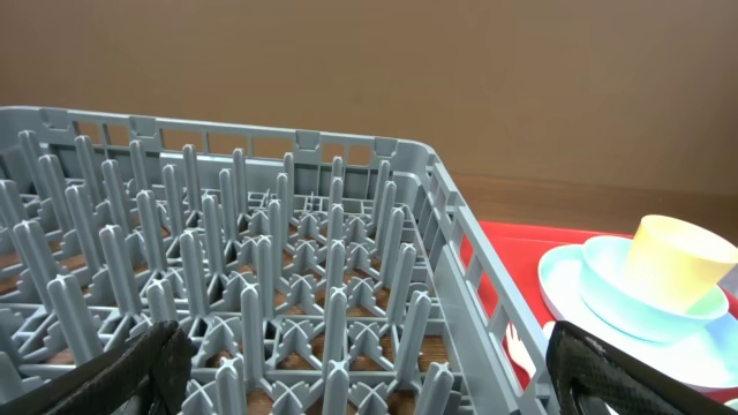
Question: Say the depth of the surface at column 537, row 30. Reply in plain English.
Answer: The depth is 53.6 cm.

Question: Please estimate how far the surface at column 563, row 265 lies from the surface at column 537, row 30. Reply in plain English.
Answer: It's about 34.4 cm.

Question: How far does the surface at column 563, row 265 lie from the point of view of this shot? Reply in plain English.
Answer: Looks like 41.7 cm.

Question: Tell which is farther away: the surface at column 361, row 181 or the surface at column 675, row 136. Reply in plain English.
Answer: The surface at column 675, row 136 is the farther one.

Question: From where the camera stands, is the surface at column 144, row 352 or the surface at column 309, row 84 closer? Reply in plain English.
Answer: The surface at column 144, row 352 is nearer.

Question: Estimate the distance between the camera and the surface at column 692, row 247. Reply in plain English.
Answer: 32.6 cm from the camera.

